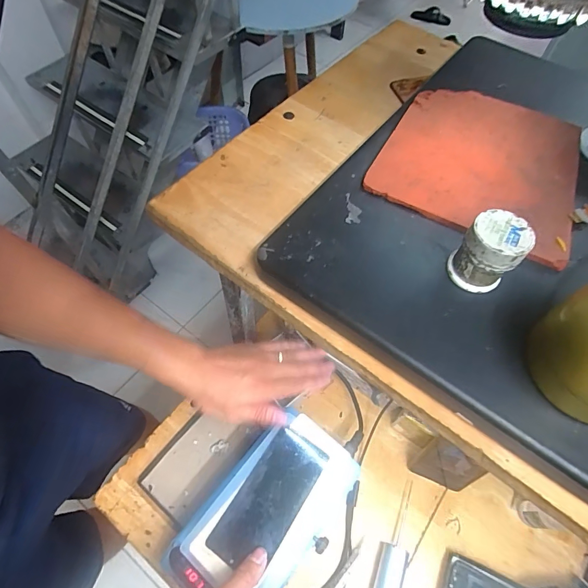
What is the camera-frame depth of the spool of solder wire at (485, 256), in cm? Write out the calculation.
Opposite edges: (516, 215), (464, 290)
Real size across the line of sight ≈ 5.6 cm
Size in the image = √((516 - 464)² + (290 - 215)²) = 91 px
Focal length ≈ 380 px
Depth = focal length × real size / size in the image = 380 × 5.6 / 91 = 23.4 cm
